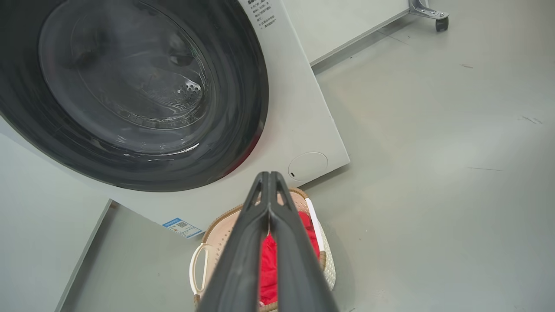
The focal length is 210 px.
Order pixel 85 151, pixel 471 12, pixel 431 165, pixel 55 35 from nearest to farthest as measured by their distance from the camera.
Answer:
pixel 55 35 → pixel 85 151 → pixel 431 165 → pixel 471 12

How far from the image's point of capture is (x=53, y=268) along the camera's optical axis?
869 millimetres

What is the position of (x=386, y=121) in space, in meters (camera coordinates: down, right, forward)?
(-0.163, 0.339, 0.668)

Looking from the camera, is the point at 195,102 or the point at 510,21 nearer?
the point at 195,102

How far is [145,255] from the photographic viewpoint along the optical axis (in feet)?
2.981

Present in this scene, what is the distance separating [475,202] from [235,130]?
0.508 metres

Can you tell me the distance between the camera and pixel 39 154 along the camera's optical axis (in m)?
0.453

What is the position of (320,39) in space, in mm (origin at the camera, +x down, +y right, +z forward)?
(-593, 185, 938)

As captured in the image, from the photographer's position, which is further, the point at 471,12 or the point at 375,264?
the point at 471,12

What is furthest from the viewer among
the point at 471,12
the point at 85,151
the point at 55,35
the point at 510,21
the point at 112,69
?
the point at 471,12

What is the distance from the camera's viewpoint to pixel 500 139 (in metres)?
0.463

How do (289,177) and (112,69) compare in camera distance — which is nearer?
(112,69)

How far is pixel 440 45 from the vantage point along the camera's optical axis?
2.479ft

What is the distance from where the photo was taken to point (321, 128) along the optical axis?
1.687 feet

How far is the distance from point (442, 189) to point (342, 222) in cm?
23.0

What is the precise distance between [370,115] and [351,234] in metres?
0.421

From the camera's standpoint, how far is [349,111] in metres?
0.791

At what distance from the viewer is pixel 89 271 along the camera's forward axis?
3.490ft

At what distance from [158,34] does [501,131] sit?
73.8 cm

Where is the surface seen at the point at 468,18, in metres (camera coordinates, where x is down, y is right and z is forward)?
(-0.588, 0.721, 0.770)

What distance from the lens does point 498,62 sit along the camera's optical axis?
1.921 ft

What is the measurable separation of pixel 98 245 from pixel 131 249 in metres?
0.376

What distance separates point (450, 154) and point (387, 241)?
263 mm
